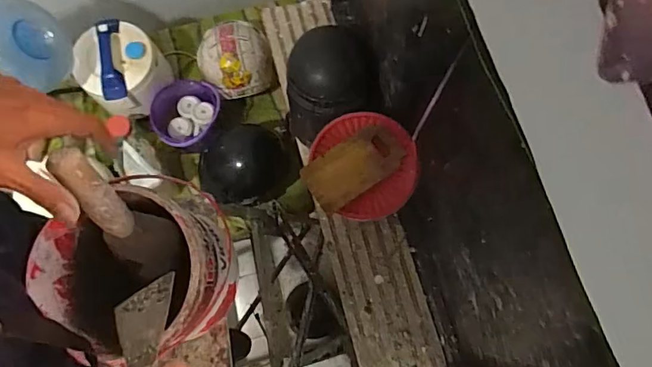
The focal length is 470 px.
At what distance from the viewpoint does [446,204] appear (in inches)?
40.54

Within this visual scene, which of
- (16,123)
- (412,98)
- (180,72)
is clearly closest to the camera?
(16,123)

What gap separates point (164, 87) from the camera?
162.8 cm

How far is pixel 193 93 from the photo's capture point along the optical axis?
64.25 inches

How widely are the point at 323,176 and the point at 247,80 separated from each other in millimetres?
605

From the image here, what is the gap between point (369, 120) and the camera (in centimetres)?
117.5

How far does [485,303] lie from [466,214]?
0.789ft

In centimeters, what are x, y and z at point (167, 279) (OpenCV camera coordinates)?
(-14.3, 8.7, 42.6)

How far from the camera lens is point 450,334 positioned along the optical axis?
1266 mm

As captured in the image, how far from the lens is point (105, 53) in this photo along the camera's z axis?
151.6 centimetres

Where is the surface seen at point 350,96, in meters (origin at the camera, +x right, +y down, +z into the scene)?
(0.063, -0.225, 1.223)

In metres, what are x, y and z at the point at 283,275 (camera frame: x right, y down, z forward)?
(-0.214, 0.463, 2.371)

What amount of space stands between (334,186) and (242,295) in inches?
60.67

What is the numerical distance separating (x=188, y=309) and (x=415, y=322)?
3.097ft

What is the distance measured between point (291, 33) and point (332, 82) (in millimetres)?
412

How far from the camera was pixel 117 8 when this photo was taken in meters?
1.894

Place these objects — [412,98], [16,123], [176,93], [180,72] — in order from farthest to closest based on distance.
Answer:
[180,72] → [176,93] → [412,98] → [16,123]

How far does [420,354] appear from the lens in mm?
1285

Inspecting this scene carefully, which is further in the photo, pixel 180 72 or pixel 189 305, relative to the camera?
pixel 180 72

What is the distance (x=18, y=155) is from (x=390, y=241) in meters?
1.083

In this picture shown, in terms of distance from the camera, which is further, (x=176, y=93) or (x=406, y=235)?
(x=176, y=93)

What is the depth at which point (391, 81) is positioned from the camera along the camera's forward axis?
3.833 ft
